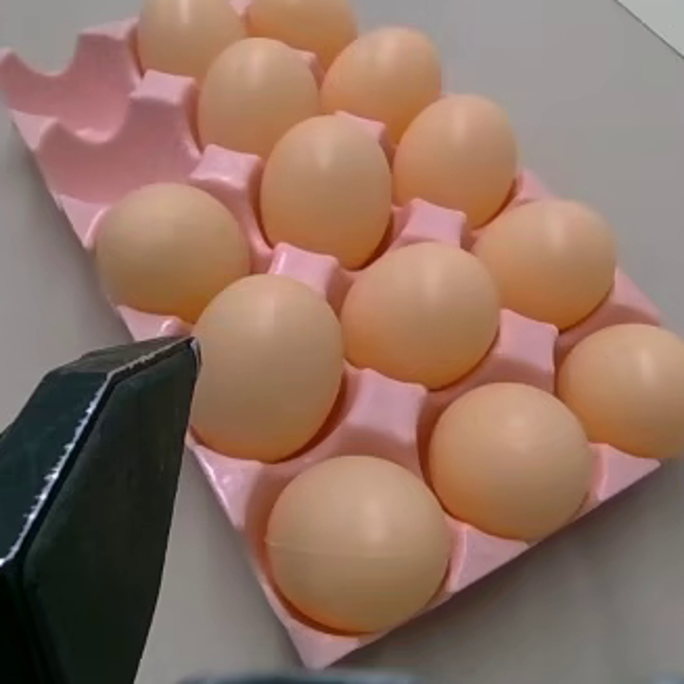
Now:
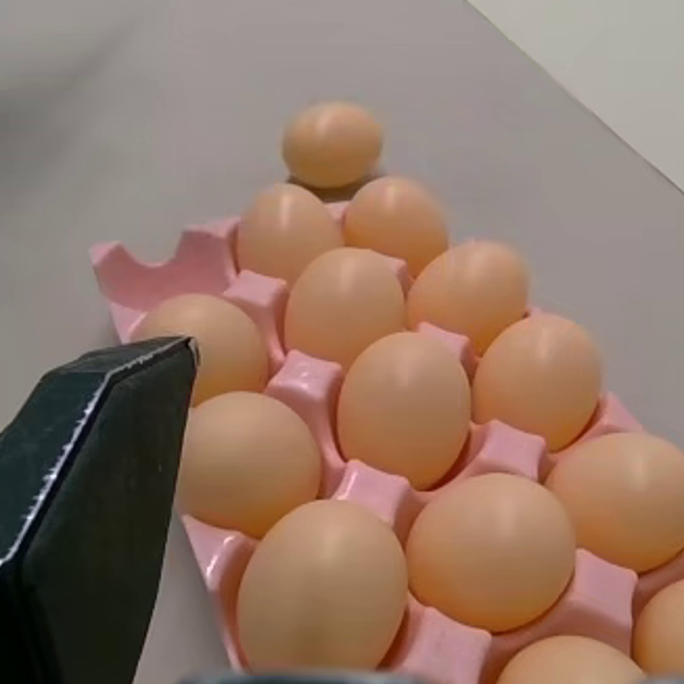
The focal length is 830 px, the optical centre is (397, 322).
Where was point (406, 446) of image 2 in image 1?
[332, 230]
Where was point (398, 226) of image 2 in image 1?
[303, 17]
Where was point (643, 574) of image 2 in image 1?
[563, 330]
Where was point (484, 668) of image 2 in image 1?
[421, 419]
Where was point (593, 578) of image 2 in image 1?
[517, 334]
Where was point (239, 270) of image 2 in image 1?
[143, 72]
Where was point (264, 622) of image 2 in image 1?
[209, 391]
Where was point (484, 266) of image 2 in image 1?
[396, 52]
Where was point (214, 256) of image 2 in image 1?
[115, 59]
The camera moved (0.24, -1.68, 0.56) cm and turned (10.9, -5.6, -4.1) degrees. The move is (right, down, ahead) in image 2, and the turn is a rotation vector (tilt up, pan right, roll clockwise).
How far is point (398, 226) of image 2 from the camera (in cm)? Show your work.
Same point in image 1: (303, 17)
Lens distortion: small
With the camera's turn undone = (303, 17) rotated by (-10.9, 5.6, 4.1) degrees = (403, 185)
Disparity in y = 185 - 226 = -41 px
Pixels from centre = 185 - 322 = -137 px
Depth = (focal length * move down - pixels from centre * move ahead) / disparity = (830 * (-1.68) - (-137) * 0.56) / (-41) = (-1394.4 - (-76.72)) / (-41) = -1317.68 / (-41) = 32.1 cm
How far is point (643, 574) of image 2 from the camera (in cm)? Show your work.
Same point in image 1: (563, 330)
Lens distortion: small
With the camera's turn undone = (563, 330) rotated by (-10.9, 5.6, 4.1) degrees = (647, 508)
Disparity in y = 508 - 574 = -66 px
Pixels from centre = 508 - 322 = 186 px
Depth = (focal length * move down - pixels from centre * move ahead) / disparity = (830 * (-1.68) - 186 * 0.56) / (-66) = (-1394.4 - 104.16) / (-66) = -1498.56 / (-66) = 22.7 cm
